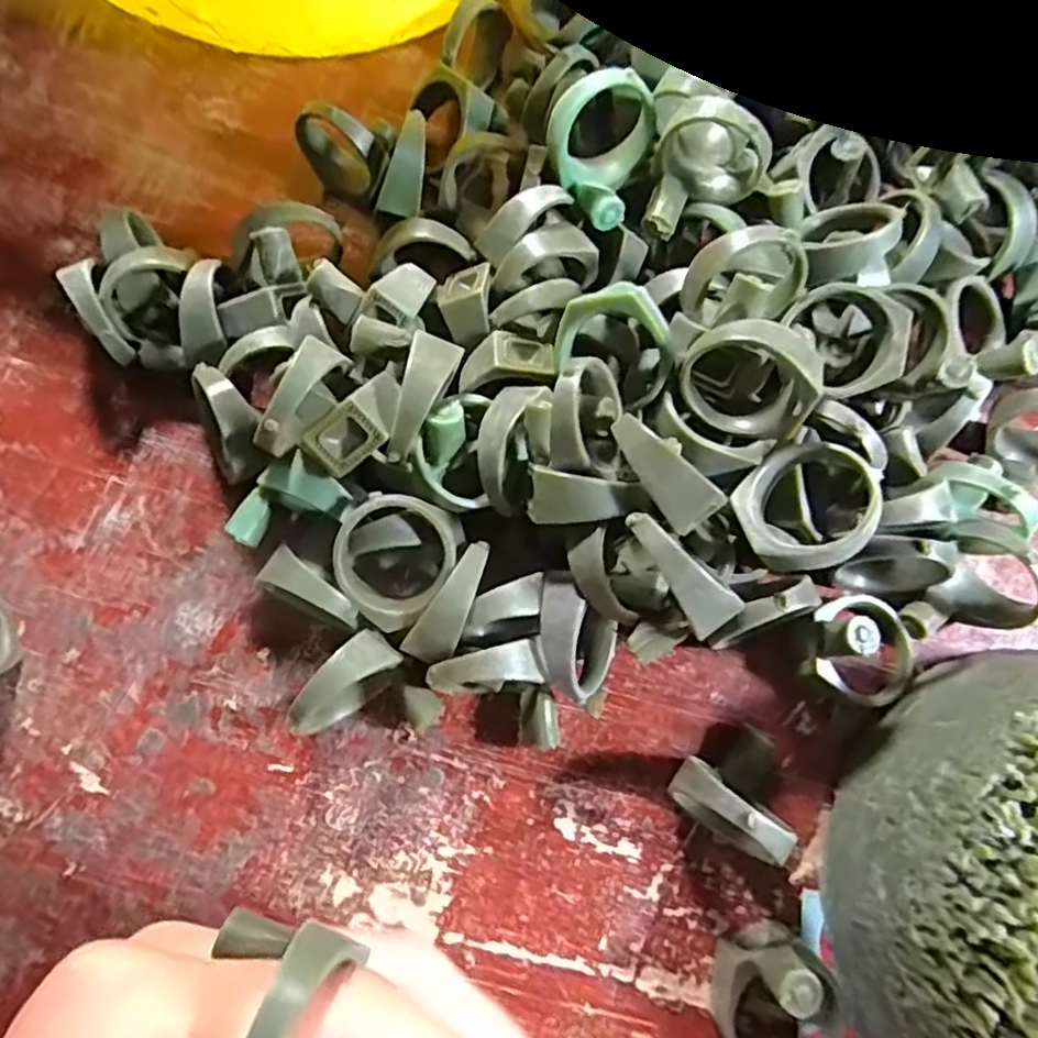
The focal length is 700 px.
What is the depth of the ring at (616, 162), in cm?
16.6
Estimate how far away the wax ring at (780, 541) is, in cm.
14.4
